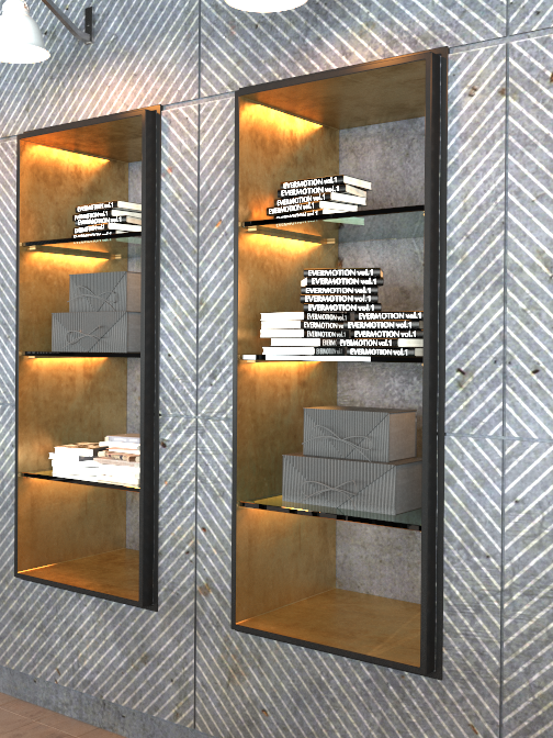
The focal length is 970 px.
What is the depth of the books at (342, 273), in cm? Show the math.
Edges: (303, 273), (382, 273)
Actual span ~ 26.2 cm
Apparent span = 382 - 303 = 79 px
Depth = focal length * actual span / apparent span = 970 * 26.2 / 79 = 321.7 cm
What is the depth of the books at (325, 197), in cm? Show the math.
Edges: (274, 199), (366, 198)
Actual span ~ 31.1 cm
Apparent span = sqrt((366 - 274)**2 + (199 - 198)**2) = 92 px
Depth = focal length * actual span / apparent span = 970 * 31.1 / 92 = 327.9 cm
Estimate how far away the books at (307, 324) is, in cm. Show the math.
Edges: (261, 324), (345, 325)
Actual span ~ 28.1 cm
Apparent span = sqrt((345 - 261)**2 + (325 - 324)**2) = 84 px
Depth = focal length * actual span / apparent span = 970 * 28.1 / 84 = 324.5 cm
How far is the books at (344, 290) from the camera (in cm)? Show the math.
Edges: (300, 291), (378, 291)
Actual span ~ 25.9 cm
Apparent span = 378 - 300 = 78 px
Depth = focal length * actual span / apparent span = 970 * 25.9 / 78 = 322.1 cm
